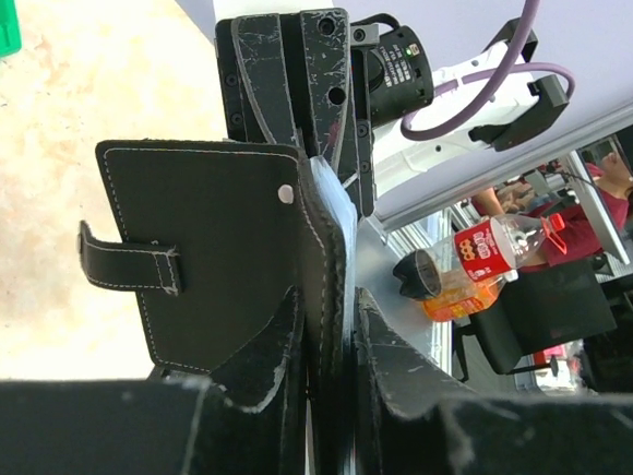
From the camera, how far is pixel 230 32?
212mm

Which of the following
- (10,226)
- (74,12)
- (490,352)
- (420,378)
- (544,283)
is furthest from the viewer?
(544,283)

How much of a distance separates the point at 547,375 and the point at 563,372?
183 millimetres

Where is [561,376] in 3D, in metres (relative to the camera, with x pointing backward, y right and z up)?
(-3.747, 1.990, -1.125)

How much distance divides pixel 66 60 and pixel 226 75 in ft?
1.407

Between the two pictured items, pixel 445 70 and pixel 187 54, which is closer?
pixel 445 70

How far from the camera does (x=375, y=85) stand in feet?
0.970

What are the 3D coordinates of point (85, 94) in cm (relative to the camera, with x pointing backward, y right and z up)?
(-55.2, -26.8, 16.6)

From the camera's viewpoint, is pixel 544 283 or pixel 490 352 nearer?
pixel 490 352

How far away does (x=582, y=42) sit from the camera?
733mm

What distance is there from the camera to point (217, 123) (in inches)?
28.57

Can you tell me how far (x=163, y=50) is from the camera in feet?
2.264

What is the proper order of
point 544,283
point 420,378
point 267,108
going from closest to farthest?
point 420,378 < point 267,108 < point 544,283

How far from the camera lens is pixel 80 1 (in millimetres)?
600

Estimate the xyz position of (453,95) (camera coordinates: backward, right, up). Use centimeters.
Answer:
(-39.7, 11.7, 12.1)

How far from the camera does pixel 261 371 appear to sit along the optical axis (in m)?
0.083

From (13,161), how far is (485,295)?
2.725ft

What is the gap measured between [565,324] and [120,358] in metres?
2.808

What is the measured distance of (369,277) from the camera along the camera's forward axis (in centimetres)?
89.7

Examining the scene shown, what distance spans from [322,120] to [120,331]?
1.212 feet

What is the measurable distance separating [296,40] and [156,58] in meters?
0.539

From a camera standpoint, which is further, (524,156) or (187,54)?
(524,156)

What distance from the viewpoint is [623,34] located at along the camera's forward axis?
28.16 inches
